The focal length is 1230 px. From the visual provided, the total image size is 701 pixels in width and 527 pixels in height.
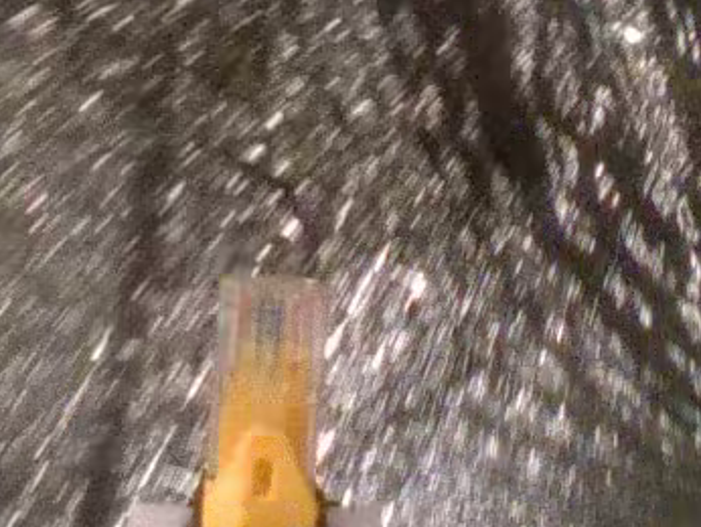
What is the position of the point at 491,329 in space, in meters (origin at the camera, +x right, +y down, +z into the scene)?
(0.025, 0.012, 0.224)

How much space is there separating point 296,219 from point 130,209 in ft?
0.092

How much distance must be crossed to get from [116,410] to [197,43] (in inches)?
2.70

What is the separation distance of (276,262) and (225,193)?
1.6cm

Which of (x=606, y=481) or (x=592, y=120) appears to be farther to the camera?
(x=606, y=481)

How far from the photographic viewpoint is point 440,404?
0.751 ft

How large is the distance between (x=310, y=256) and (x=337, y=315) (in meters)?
0.013

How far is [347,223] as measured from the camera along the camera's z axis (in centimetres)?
21.1

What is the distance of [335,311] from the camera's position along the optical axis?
218mm

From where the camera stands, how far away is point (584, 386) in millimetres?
232

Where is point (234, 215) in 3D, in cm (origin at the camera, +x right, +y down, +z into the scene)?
(-2.0, -0.8, 20.7)

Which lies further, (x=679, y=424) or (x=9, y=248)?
(x=679, y=424)

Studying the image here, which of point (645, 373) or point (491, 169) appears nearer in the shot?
point (491, 169)

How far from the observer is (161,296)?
0.211 metres

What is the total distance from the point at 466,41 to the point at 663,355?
73mm

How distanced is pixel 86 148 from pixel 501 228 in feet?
0.238

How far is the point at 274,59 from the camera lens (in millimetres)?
197

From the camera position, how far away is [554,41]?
0.204m

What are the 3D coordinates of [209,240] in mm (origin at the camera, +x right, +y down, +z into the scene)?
(-24, -4, 208)

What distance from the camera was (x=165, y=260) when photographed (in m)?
0.209

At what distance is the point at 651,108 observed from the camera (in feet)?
0.696
